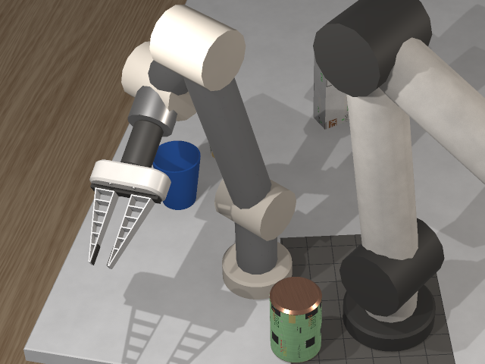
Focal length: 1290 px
How distant is the can seen at <295, 319> from the cup seen at <179, 172>?
A) 0.37m
B) 0.77m
Answer: A)
distance from camera to the cup seen at <179, 172>?
A) 2.05m
B) 4.20m
Answer: A)
Quick check: how far is the spot at pixel <170, 166> from the spot at pixel <430, 307>?
A) 0.51m
B) 0.27m
C) 0.15m
D) 0.08m
Answer: A)
How far is the can seen at <295, 319> from where the picture was taken?
A) 1.80m
B) 2.61m
Answer: A)
How far from the camera would you say the spot at pixel <430, 307> is?
A) 3.92m
B) 1.89m
Answer: B)
